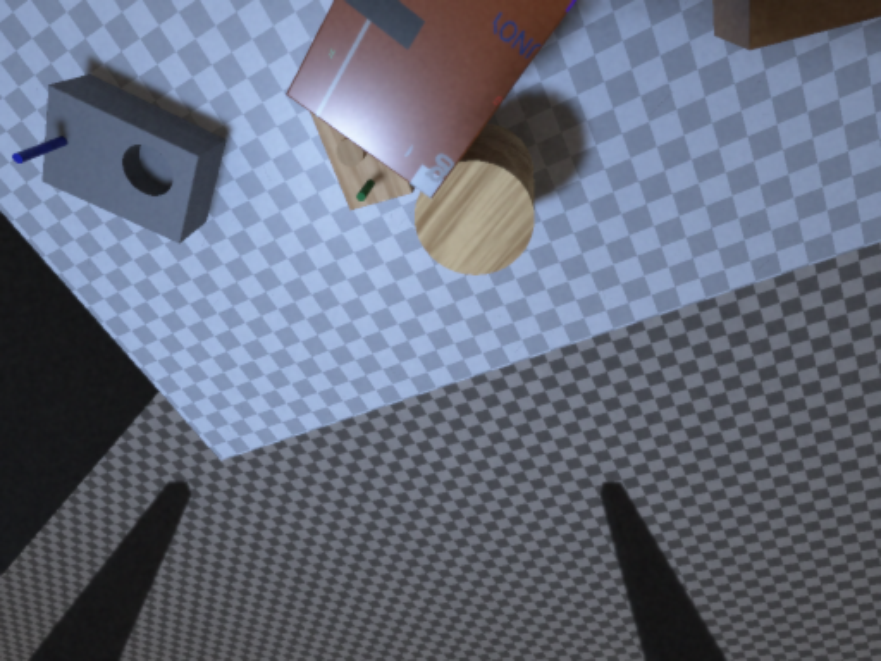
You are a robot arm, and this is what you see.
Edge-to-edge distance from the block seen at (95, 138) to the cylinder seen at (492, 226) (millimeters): 128 mm
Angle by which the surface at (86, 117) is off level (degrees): 0°
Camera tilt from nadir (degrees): 33°
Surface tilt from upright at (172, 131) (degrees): 0°
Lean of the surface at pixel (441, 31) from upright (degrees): 90°
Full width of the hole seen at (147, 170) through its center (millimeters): 30 mm
